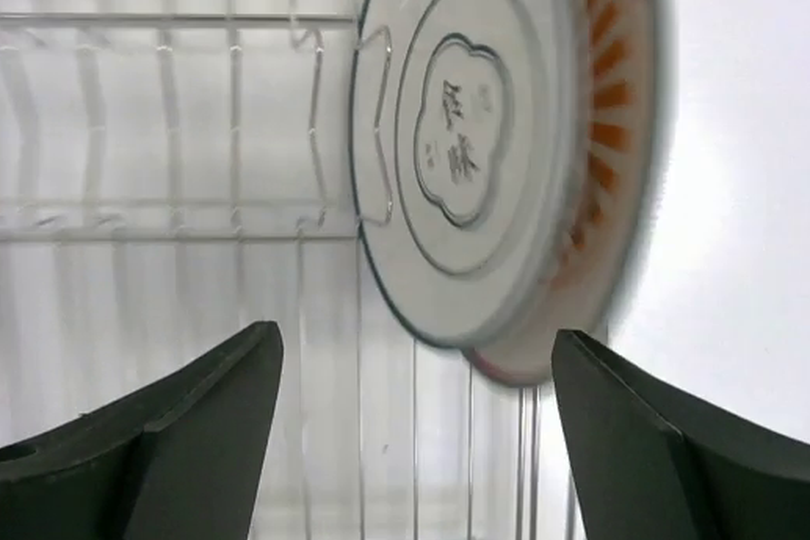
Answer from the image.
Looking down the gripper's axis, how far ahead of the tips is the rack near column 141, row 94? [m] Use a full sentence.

The fingertips would come level with the rack near column 141, row 94 after a forward move of 0.209 meters.

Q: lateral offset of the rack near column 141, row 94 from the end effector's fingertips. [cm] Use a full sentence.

The arm's lateral step to align the jaws with the rack near column 141, row 94 is 15.2 centimeters left.

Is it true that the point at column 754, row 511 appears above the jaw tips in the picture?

No.

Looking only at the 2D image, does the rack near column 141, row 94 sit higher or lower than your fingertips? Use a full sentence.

The rack near column 141, row 94 is higher in the 2D image.

